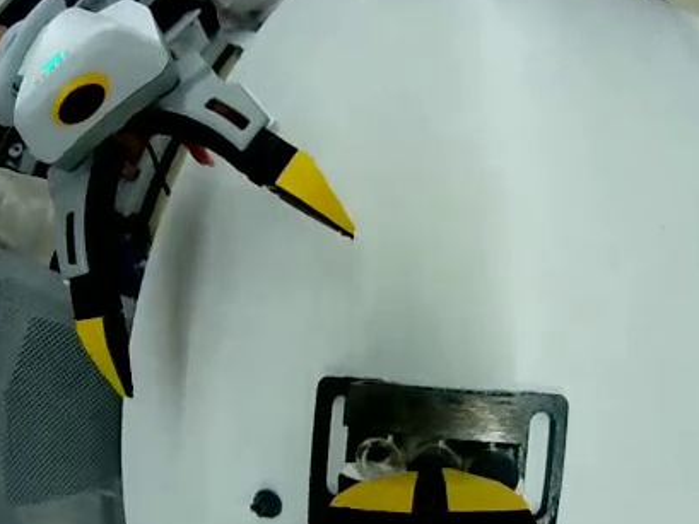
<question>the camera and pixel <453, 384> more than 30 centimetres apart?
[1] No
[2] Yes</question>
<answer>1</answer>
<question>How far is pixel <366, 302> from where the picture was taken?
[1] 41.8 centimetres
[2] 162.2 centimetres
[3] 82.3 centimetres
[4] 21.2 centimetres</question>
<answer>4</answer>
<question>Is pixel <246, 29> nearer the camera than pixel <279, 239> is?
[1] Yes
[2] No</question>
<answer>2</answer>
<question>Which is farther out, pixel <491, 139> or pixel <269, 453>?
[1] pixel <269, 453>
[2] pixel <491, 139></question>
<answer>2</answer>
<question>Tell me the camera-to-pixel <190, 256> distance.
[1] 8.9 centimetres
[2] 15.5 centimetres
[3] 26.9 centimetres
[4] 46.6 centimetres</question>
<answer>3</answer>
